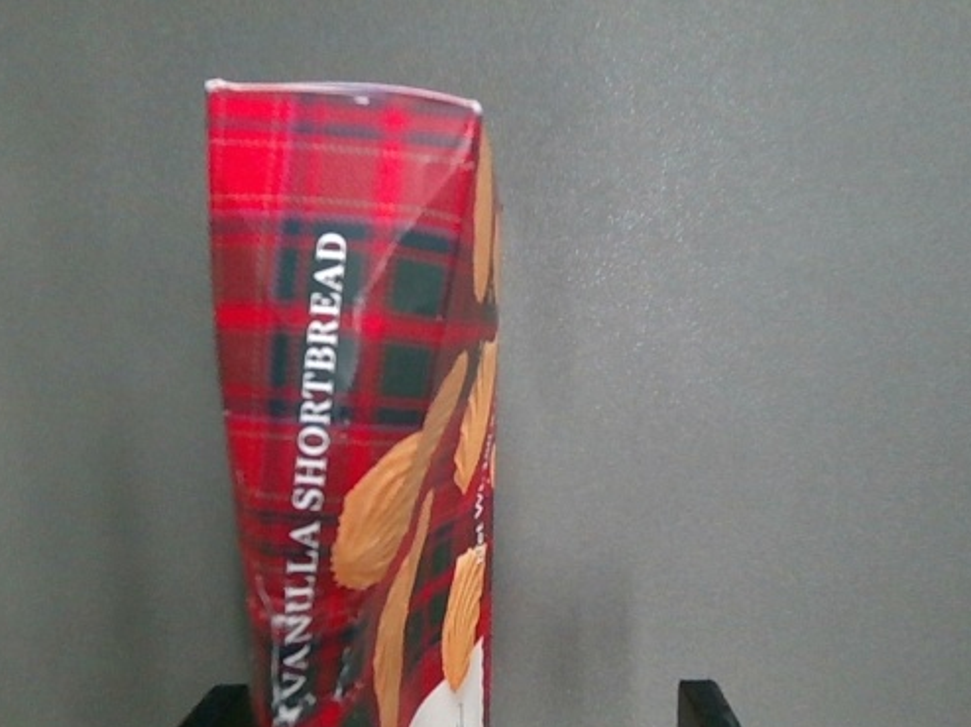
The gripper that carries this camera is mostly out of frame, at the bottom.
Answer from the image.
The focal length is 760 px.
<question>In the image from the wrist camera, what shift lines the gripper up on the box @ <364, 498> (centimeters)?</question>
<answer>Left: 1.1 centimetres, up: 5.2 centimetres</answer>
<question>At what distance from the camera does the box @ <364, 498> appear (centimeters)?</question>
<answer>About 11.5 centimetres</answer>
